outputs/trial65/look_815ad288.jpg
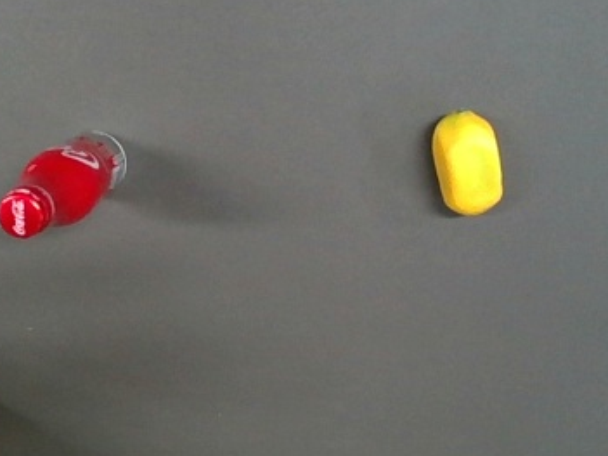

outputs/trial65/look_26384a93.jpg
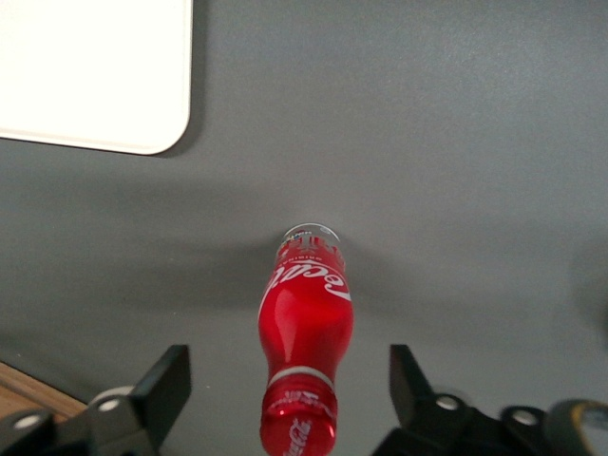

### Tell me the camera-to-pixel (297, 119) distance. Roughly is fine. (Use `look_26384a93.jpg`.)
27 centimeters

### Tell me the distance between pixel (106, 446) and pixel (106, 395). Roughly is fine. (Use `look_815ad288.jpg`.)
5 centimeters

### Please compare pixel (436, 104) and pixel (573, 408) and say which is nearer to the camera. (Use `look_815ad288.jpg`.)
Pixel (436, 104)

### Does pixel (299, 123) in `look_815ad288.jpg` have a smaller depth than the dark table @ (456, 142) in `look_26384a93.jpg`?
No

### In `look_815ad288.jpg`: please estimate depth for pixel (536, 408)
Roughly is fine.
63 centimeters

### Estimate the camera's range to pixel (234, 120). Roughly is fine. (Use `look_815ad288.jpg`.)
54 centimeters

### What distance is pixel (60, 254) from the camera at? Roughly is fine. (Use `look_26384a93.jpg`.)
30 centimeters

